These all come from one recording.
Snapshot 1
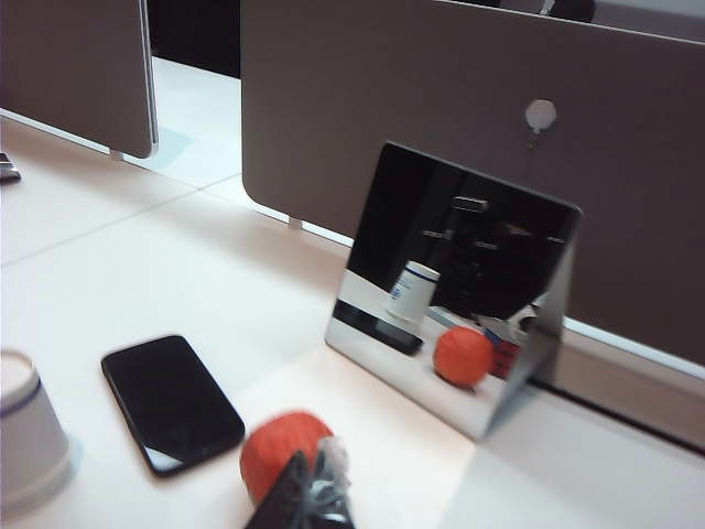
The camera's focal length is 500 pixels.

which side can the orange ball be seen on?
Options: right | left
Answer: right
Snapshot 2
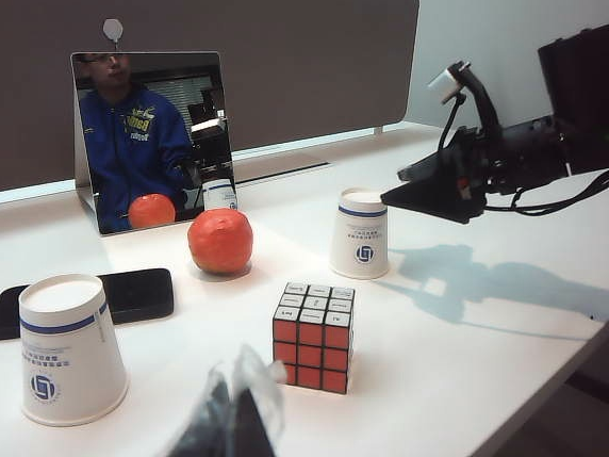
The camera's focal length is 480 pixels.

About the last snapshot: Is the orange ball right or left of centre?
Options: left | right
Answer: left
